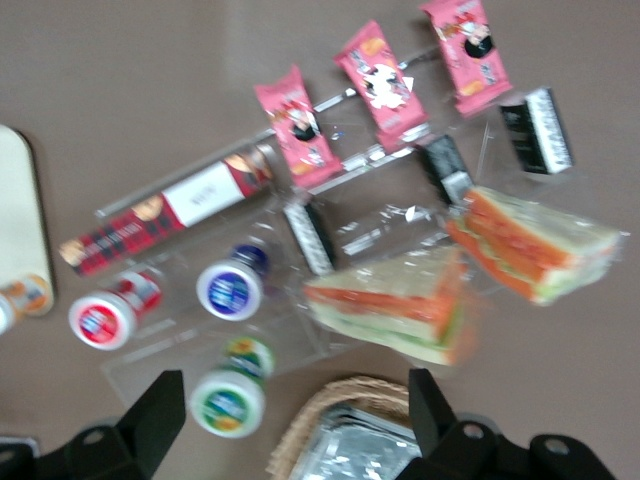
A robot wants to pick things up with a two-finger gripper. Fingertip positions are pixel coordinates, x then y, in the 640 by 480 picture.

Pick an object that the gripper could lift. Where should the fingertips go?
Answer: [[273, 143], [327, 116]]

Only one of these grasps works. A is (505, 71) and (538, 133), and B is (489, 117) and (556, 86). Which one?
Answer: B

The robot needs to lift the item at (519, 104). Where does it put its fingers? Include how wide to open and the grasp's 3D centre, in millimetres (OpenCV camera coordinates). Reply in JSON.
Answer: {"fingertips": [[499, 152], [566, 113]], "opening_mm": 69, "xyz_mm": [199, -103, 366]}

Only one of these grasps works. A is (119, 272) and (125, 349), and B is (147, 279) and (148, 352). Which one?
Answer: A

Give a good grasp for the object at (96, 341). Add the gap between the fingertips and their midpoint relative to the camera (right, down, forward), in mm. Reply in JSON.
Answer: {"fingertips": [[90, 281], [141, 340]], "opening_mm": 81, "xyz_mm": [-222, 76, 408]}

